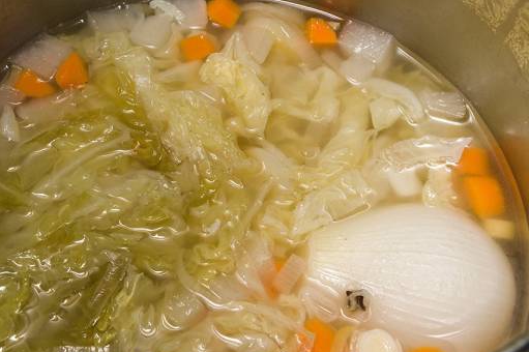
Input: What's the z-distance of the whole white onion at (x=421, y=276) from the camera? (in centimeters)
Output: 42.5
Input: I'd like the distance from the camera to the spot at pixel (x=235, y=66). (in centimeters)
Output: 48.4
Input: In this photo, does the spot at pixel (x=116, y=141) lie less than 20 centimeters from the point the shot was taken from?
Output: No
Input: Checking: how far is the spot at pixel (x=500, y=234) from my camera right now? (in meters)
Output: 0.459
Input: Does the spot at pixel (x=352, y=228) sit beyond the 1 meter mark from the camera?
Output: No
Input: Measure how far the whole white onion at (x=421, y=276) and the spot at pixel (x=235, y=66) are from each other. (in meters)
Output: 0.122
